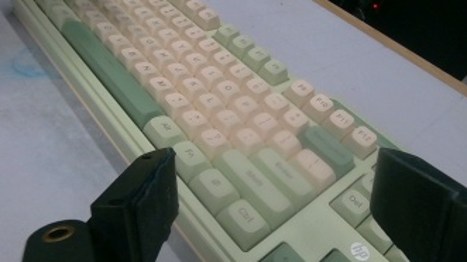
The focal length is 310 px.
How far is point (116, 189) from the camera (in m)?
0.072
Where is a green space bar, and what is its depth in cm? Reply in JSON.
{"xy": [141, 107], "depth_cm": 18.2}
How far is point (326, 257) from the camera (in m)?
0.151
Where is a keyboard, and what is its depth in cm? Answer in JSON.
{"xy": [181, 86], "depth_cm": 20.6}
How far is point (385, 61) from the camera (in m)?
0.390
